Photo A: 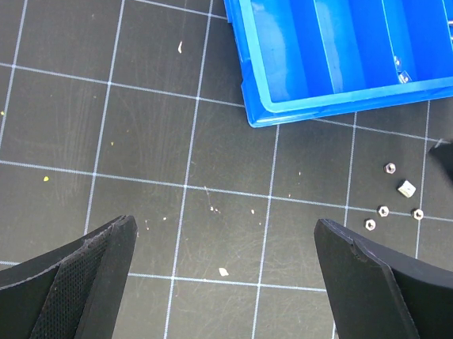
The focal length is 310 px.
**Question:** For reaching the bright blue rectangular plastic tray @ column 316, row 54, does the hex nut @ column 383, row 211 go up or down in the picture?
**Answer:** Up.

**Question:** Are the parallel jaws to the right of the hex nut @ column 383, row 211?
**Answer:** Nope.

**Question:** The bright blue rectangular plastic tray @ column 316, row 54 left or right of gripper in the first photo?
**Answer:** Right.

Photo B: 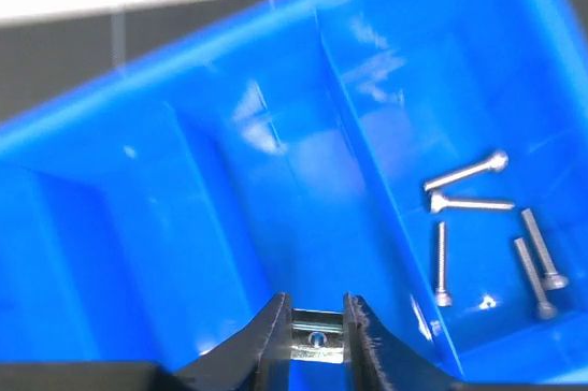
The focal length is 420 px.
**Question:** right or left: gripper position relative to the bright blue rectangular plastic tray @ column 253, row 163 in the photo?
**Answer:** Right.

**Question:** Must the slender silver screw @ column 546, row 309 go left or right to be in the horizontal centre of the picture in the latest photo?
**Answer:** Left.

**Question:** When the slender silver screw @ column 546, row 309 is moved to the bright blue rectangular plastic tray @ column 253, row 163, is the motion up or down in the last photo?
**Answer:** Up.

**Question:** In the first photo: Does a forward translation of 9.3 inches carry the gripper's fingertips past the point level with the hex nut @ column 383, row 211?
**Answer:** Yep.

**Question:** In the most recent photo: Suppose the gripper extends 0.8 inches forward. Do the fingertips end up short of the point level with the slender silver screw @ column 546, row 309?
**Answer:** Yep.

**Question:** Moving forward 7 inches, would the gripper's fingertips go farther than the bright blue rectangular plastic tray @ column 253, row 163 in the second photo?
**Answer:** Yep.

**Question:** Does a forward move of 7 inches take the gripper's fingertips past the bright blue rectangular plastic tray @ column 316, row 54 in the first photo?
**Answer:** Nope.

